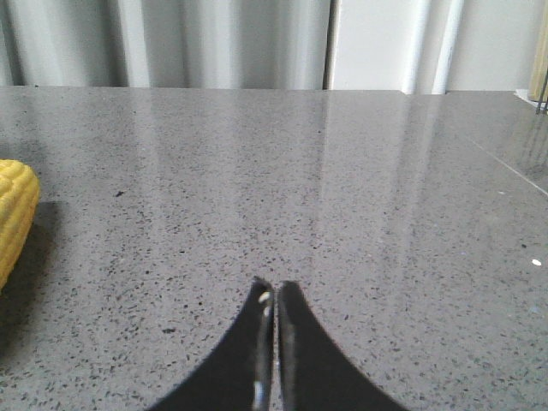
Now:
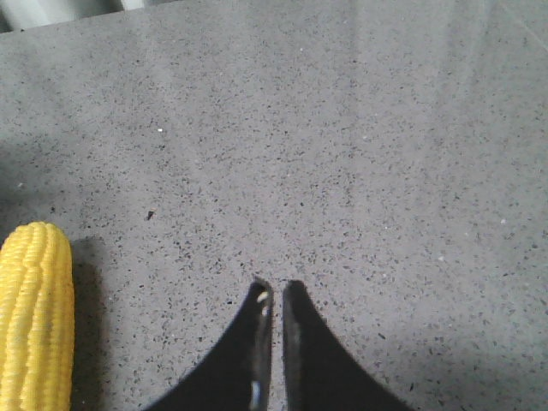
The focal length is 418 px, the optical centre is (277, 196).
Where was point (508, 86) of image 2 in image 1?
[442, 157]
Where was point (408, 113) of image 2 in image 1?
[360, 162]
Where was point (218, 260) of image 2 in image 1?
[178, 226]
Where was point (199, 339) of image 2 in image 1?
[146, 272]
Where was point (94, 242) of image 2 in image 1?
[60, 205]
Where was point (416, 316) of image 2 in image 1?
[355, 273]
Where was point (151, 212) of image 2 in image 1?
[120, 192]
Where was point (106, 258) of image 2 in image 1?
[68, 215]
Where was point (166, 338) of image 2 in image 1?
[113, 269]
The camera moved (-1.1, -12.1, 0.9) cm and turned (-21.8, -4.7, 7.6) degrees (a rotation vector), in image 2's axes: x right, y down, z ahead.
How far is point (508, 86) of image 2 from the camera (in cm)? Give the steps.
In image 1: (442, 157)
Lens distortion: small
Without the rotation = (442, 157) rotated by (21.8, 4.7, -7.6) degrees = (489, -53)
Disparity in y = -53 − 86 = -139 px
Pixels from centre = -53 − 196 = -249 px
Depth = (focal length × move down − pixels from centre × move ahead) ÷ disparity = (418 × (-12.1) − (-249) × 0.9) ÷ (-139) = (-5057.8 − (-224.1)) ÷ (-139) = -4833.7 ÷ (-139) = 34.8 cm
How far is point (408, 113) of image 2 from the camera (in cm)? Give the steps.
In image 1: (360, 162)
Lens distortion: small
Without the rotation = (360, 162) rotated by (21.8, 4.7, -7.6) degrees = (391, -30)
Disparity in y = -30 − 113 = -143 px
Pixels from centre = -30 − 196 = -226 px
Depth = (focal length × move down − pixels from centre × move ahead) ÷ disparity = (418 × (-12.1) − (-226) × 0.9) ÷ (-143) = (-5057.8 − (-203.4)) ÷ (-143) = -4854.4 ÷ (-143) = 33.9 cm
